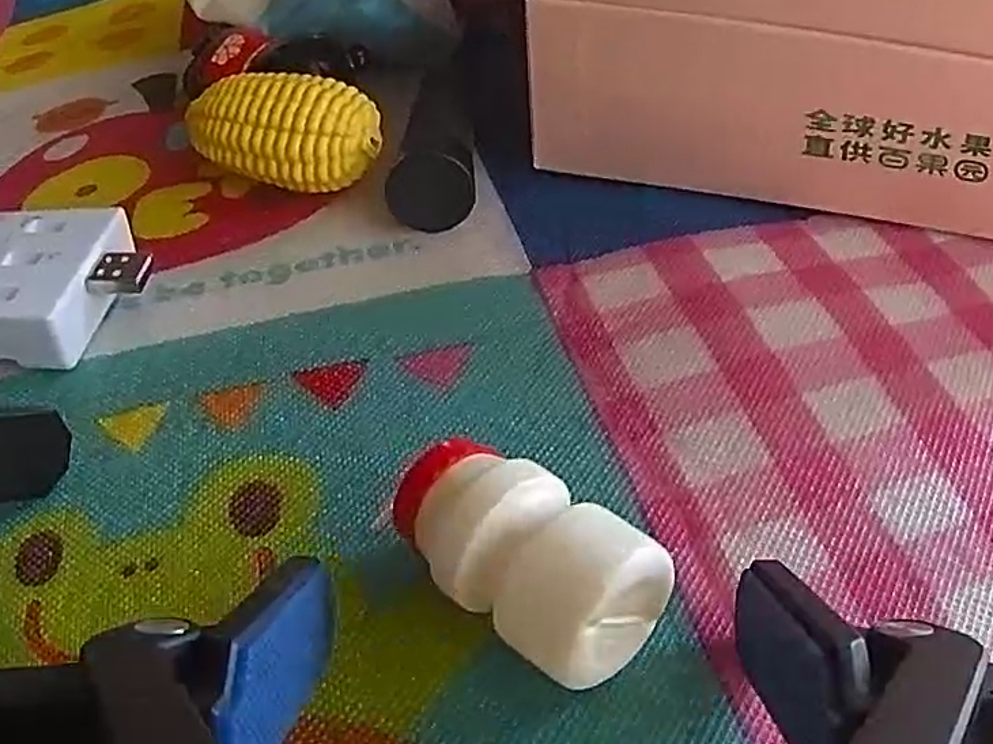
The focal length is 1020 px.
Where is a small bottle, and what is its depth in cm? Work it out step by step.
Location: (571, 584)
Edges: (488, 612), (569, 491)
Apparent span = √((569 − 488)² + (612 − 491)²) = 146 px
True span ≈ 2.3 cm
Depth = focal length × true span / apparent span = 1020 × 2.3 / 146 = 16.1 cm
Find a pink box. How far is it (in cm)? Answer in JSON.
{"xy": [980, 44], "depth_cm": 22.0}
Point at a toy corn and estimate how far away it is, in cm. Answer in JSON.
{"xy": [308, 135], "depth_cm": 26.7}
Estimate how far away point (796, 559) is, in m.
0.175
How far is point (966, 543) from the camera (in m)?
0.174
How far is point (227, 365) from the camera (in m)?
0.227
